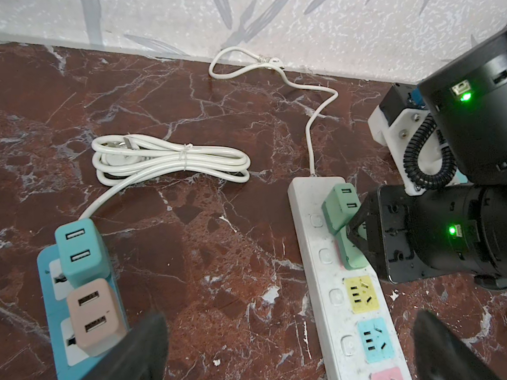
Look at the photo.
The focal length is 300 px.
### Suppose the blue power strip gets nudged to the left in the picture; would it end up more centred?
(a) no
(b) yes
(a) no

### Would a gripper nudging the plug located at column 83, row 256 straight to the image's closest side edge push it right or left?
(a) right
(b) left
(b) left

